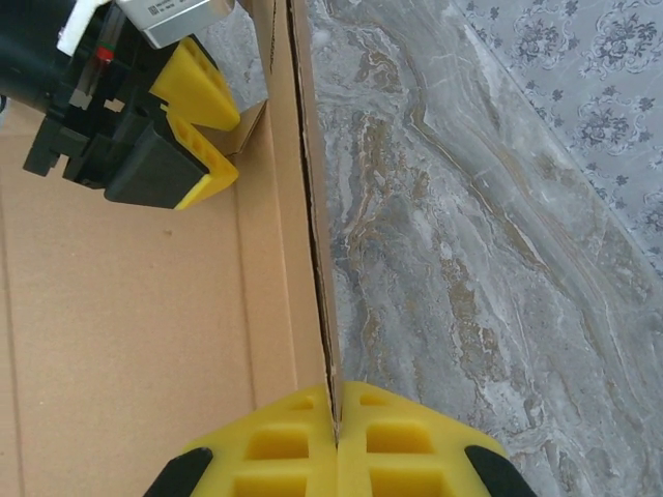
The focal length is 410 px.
I'd like the distance from the camera to point column 119, row 324. Measure in mm. 258
Please tell me the depth of point column 359, row 174 as seen from the camera. Measure in mm. 383
Point column 510, row 133 vs point column 117, row 36: how much deeper into the scene is the first (mm)? 251
Which has the larger distance to the camera, point column 598, row 347 or point column 253, row 316? point column 598, row 347
i need the depth for the paper box near column 136, row 312
Measure in mm. 261
Straight-line distance, point column 42, row 456 to the paper box near column 136, row 312 (mm)? 101
Where along the depth axis is point column 42, row 456, counting from the camera (mm)? 246
Measure how far point column 598, row 347 and point column 117, row 36 are from each other. Measure in mm. 466
